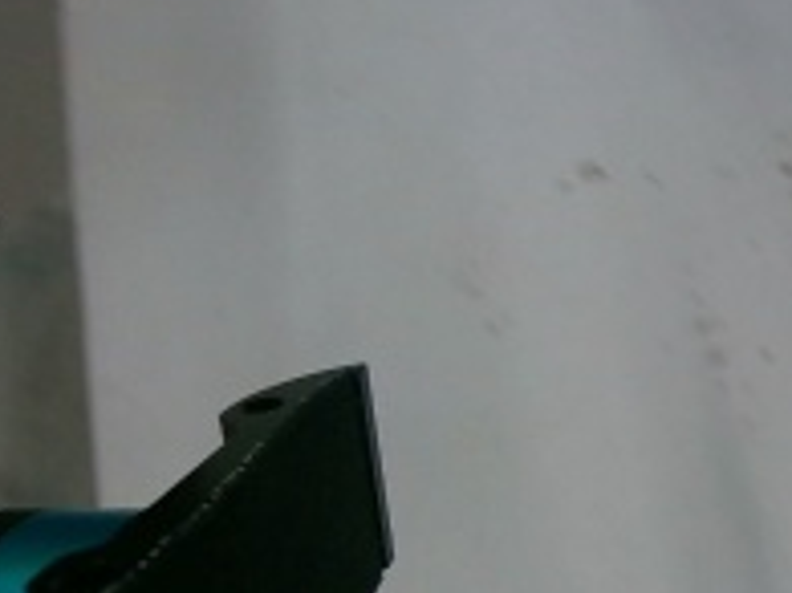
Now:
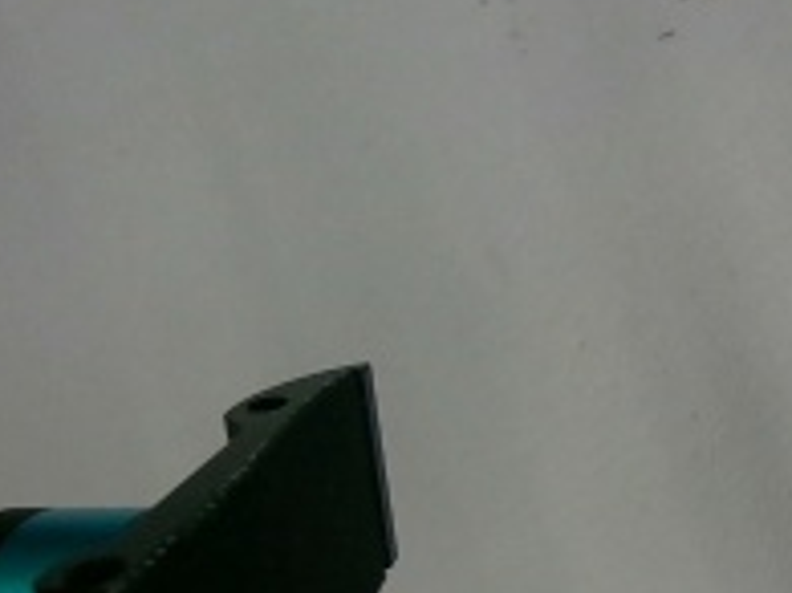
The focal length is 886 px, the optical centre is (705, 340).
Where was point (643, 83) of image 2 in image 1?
out of view
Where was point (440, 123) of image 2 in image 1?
[669, 497]
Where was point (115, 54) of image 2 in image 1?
[385, 386]
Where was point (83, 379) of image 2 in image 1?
out of view
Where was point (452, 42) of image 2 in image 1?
[690, 421]
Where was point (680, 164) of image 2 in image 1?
out of view
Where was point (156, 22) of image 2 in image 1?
[427, 361]
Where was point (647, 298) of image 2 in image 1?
out of view
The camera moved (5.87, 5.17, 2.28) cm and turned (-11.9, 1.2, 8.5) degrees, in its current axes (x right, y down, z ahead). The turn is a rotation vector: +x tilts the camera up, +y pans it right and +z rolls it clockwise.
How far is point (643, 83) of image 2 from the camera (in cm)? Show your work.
Match in image 1: out of view, so can't triangulate
Depth ≈ 24.0 cm
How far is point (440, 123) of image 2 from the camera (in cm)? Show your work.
Match in image 1: (669, 497)
Lens distortion: small
Corrected for the turn = (669, 497) rotated by (11.9, -1.2, -8.5) degrees = (661, 317)
Disparity in x = 661 - 440 = 221 px
Pixels from centre = 661 - 705 = -44 px
Depth = (focal length × move right - pixels from centre × move ahead) / disparity = (886 × 5.87 - (-44) × 2.28) / 221 = (5200.82 - (-100.32)) / 221 = 5301.14 / 221 = 24.0 cm
